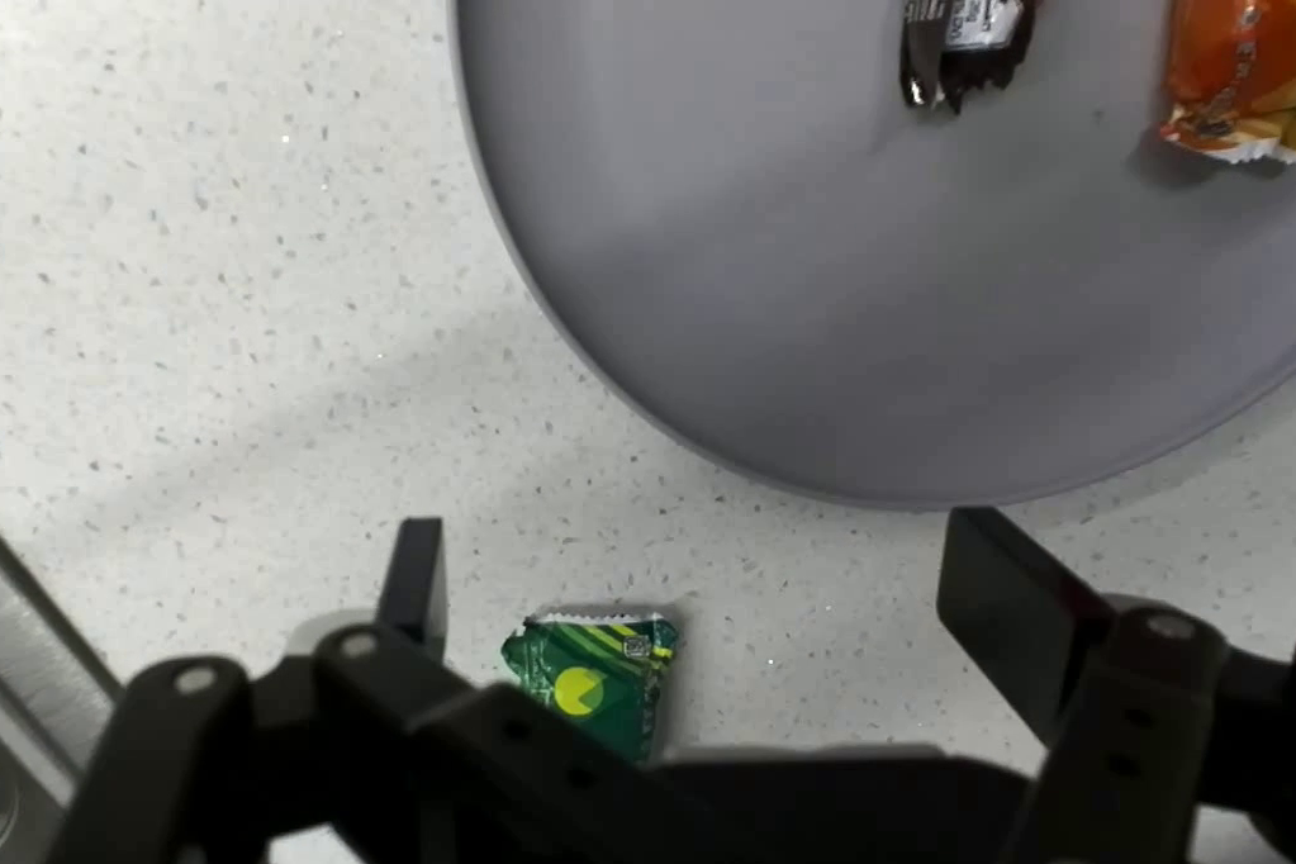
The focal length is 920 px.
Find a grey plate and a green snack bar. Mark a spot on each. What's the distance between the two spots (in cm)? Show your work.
Grey plate: at (931, 312), depth ~ 25.4 cm
Green snack bar: at (588, 660), depth ~ 27.6 cm
Gap across the image ~ 13.7 cm
Depth gap = 27.6 - 25.4 = 2.2 cm
Distance = sqrt(gap across the image**2 + depth gap**2) = sqrt(13.7**2 + 2.2**2) = 13.9 cm
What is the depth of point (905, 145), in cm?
23.9
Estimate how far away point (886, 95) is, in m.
0.234
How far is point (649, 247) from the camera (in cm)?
24.3
